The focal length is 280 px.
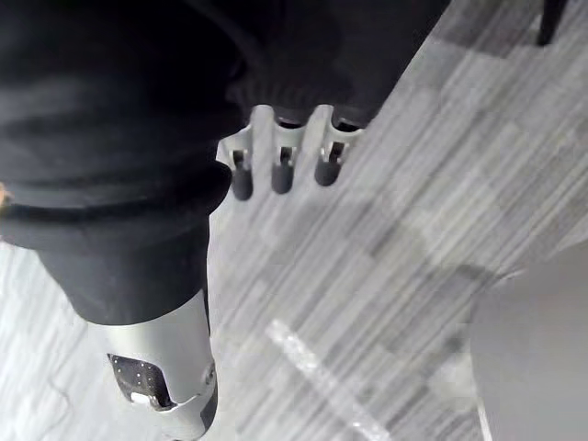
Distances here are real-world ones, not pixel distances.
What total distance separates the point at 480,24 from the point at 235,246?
76.6 centimetres

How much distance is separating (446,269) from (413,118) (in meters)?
0.325

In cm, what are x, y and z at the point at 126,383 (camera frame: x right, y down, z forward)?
(-3.9, 3.7, 6.7)

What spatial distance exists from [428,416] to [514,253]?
0.343 metres

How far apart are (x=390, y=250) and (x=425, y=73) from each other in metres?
0.387

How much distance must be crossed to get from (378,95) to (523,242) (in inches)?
22.24

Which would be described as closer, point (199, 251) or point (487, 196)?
point (199, 251)

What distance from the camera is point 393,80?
0.262 ft

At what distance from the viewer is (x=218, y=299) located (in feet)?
2.809

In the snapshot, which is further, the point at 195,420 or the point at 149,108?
the point at 195,420

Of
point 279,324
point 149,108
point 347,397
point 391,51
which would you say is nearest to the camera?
point 149,108

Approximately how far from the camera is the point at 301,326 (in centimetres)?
69.1

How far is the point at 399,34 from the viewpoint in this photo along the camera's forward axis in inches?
2.51

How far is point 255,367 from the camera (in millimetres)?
757

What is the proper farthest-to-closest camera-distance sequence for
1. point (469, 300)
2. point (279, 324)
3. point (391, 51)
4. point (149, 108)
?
point (279, 324)
point (469, 300)
point (391, 51)
point (149, 108)

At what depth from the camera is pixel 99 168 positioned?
0.062m

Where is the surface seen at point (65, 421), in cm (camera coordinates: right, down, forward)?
(-110.9, 95.7, 136.6)

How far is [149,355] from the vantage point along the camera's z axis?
0.064 metres

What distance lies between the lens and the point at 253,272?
2.598ft

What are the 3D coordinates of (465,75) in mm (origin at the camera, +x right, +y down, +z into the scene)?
(358, -311, 550)

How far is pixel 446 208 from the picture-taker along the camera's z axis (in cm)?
55.1

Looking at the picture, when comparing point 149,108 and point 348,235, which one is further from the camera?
point 348,235

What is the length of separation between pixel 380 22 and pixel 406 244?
1.904ft
